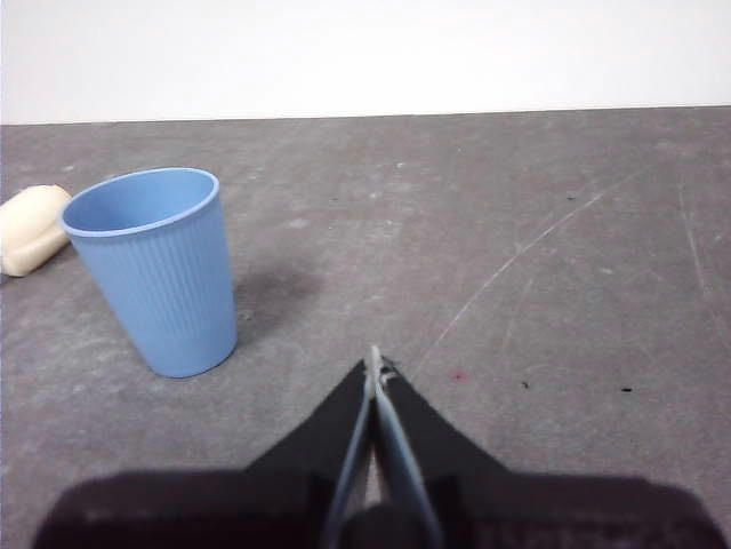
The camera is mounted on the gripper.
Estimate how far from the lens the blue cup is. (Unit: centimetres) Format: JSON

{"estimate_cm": 23}

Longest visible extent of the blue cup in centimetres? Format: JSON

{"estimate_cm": 12}

